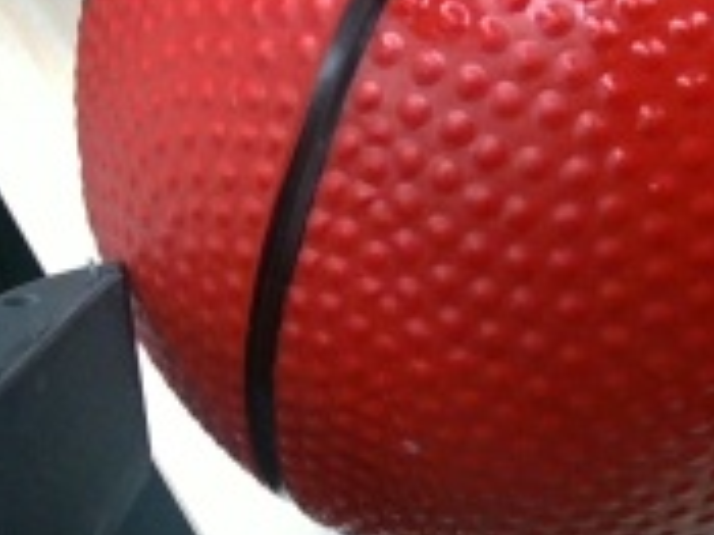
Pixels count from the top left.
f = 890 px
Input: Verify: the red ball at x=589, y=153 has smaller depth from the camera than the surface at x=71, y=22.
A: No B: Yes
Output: B
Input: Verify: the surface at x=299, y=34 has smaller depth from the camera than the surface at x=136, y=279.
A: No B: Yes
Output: B
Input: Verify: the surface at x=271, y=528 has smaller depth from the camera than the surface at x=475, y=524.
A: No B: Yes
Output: A
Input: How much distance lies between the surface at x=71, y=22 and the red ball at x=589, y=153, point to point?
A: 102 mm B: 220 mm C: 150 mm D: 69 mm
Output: B
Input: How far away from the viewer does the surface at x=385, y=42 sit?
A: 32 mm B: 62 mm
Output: B
